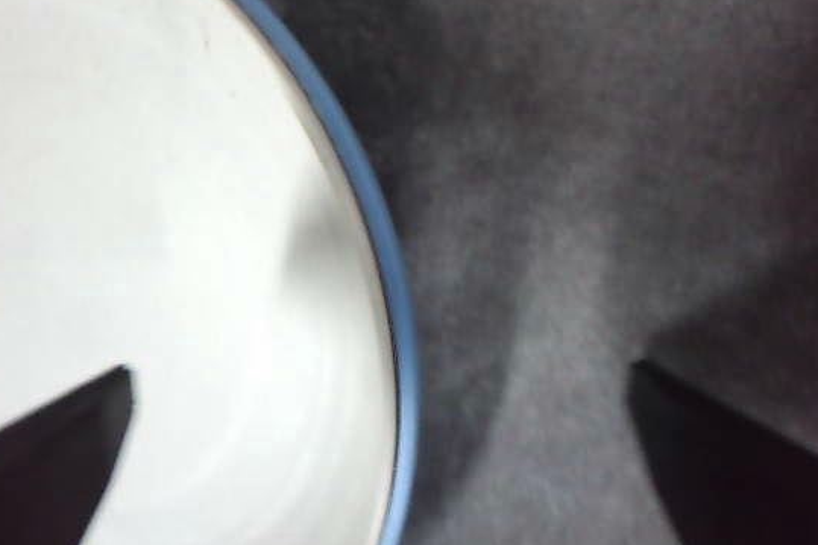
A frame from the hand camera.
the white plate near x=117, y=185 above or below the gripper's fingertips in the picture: above
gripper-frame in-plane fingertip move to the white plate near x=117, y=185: left 60 millimeters, then up 24 millimeters
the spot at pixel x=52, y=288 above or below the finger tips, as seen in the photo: above
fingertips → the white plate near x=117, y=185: 77 millimeters
